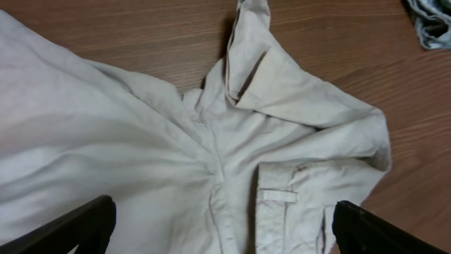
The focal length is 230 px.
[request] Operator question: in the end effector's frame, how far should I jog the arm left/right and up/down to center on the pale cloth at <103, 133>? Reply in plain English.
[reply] To line the gripper up with the pale cloth at <103, 133> in its own frame, it should move 14.6 cm to the left and 5.3 cm down.
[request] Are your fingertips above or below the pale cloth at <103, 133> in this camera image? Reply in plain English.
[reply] In the camera image, the fingertips are below the pale cloth at <103, 133>.
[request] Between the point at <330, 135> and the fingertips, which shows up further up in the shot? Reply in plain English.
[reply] In the shot, the point at <330, 135> appears further up.
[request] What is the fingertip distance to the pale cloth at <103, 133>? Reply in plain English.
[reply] From the end effector fingertips to the pale cloth at <103, 133> it is 23.0 cm.
